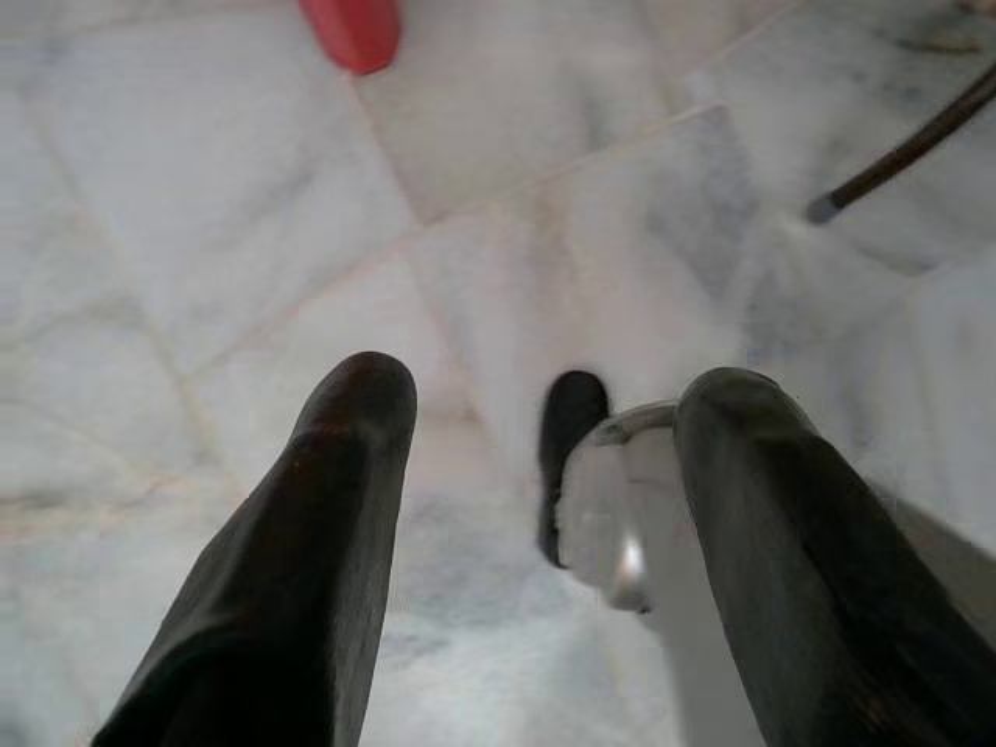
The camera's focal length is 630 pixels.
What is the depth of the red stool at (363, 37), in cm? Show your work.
True size ≈ 7.7 cm
Endpoints: (318, 37), (399, 37)
Size in the image = 399 − 318 = 81 px
Depth = focal length × true size ÷ size in the image = 630 × 7.7 ÷ 81 = 59.9 cm
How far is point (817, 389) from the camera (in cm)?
64.0
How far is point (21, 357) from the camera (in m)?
0.63
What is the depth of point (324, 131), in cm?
62.7
